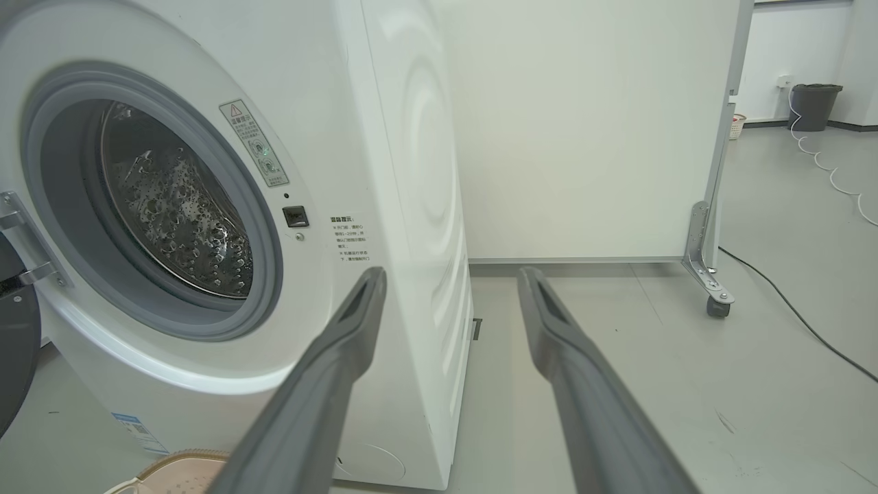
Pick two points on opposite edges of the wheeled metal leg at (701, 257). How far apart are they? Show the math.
Actual span ≈ 24.4 cm
Edges: (690, 216), (718, 316)
Span in the image = √((718 - 690)² + (316 - 216)²) = 104 px
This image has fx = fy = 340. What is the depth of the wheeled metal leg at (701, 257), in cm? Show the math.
Distance from the camera = focal length × actual span / span in the image = 340 × 24.4 / 104 = 79.8 cm
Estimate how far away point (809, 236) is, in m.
1.00
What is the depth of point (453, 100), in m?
0.77
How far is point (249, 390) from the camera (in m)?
0.42
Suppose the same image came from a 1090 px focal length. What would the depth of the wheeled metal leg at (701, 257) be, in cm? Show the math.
Distance from the camera = focal length × actual span / span in the image = 1090 × 24.4 / 104 = 255.7 cm
